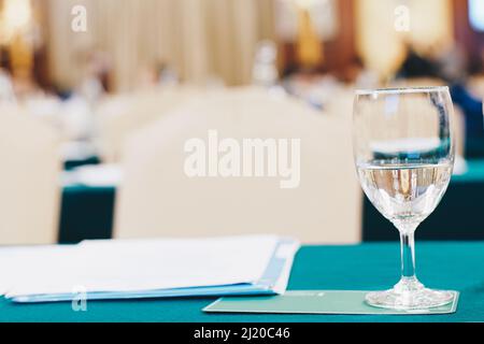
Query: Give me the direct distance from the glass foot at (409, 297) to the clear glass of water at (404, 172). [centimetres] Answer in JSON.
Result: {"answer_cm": 9.0}
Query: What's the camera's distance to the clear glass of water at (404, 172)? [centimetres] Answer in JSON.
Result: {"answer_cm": 117.7}
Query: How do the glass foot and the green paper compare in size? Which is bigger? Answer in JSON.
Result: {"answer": "green paper"}
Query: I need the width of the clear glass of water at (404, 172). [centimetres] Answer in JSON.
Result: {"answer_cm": 6.8}
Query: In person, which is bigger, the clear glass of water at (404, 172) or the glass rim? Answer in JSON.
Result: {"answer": "clear glass of water"}
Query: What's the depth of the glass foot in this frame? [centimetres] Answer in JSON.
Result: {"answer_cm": 117.5}
